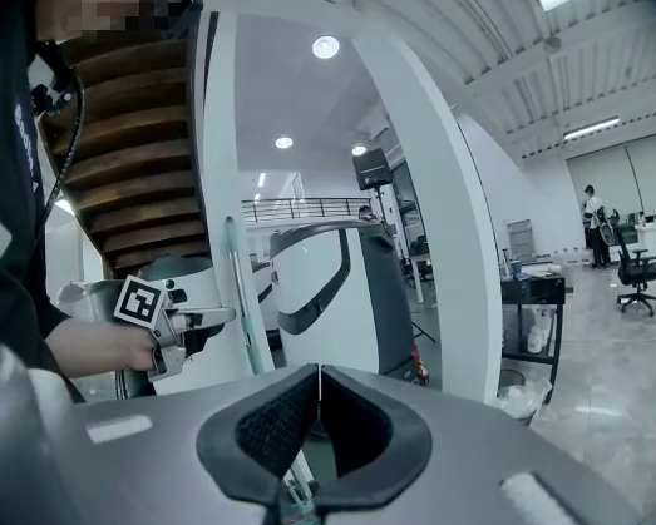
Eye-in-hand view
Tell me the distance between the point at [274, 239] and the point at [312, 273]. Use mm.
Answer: 304
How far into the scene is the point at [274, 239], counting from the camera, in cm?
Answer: 95.3
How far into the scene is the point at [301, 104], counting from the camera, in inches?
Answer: 171.6
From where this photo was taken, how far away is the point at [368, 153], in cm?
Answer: 154.5
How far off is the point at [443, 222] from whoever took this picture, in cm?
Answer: 74.6
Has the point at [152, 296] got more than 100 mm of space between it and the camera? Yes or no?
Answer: Yes
